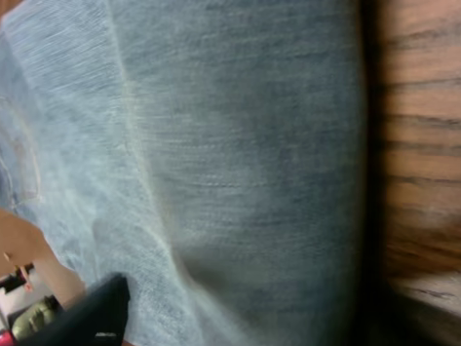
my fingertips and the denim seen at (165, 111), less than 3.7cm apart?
No.
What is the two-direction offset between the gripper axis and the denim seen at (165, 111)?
Left: 1.7cm, up: 5.0cm.
